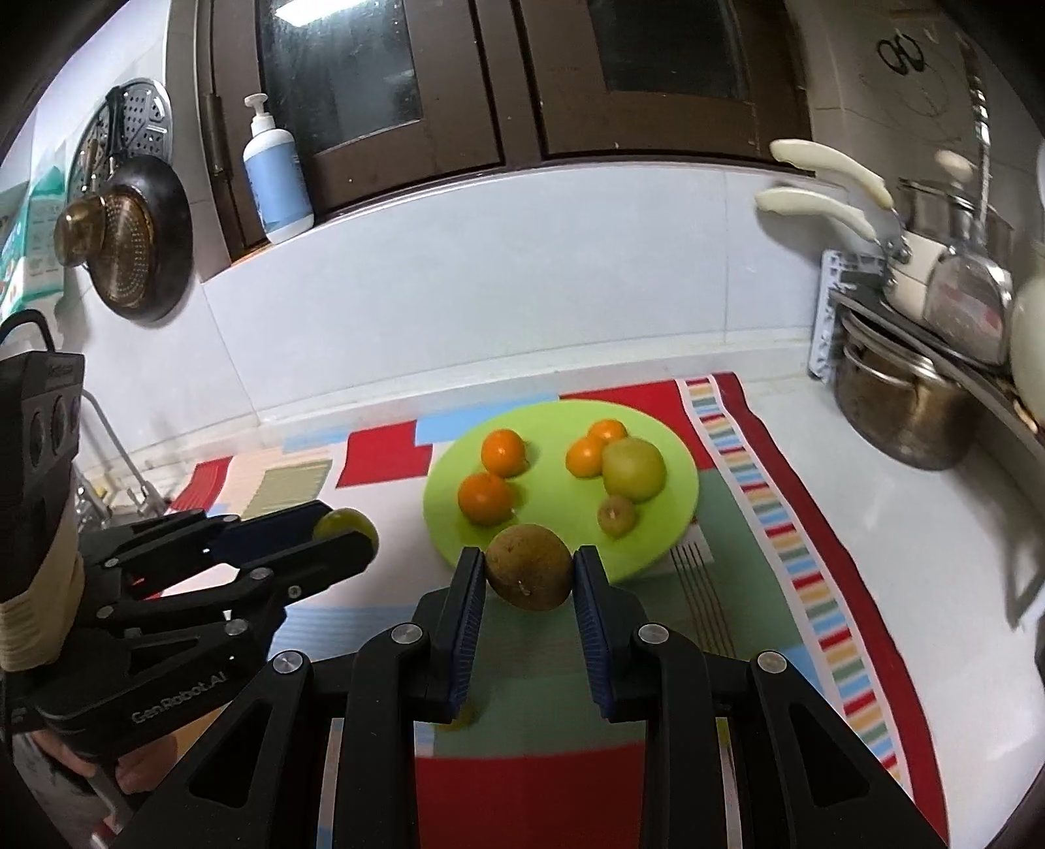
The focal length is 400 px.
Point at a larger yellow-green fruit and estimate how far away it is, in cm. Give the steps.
Position in the image: (633, 464)
Endpoints: (634, 437), (634, 501)
Size in the image = 501 - 437 = 64 px
True size: about 4.7 cm
Depth = focal length * true size / size in the image = 400 * 4.7 / 64 = 29.4 cm
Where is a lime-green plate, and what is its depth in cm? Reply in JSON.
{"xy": [553, 499], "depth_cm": 32.1}
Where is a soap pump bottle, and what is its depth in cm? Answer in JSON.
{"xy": [270, 154], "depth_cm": 26.4}
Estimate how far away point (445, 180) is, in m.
0.357
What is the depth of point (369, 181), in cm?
35.0
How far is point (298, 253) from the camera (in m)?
0.332
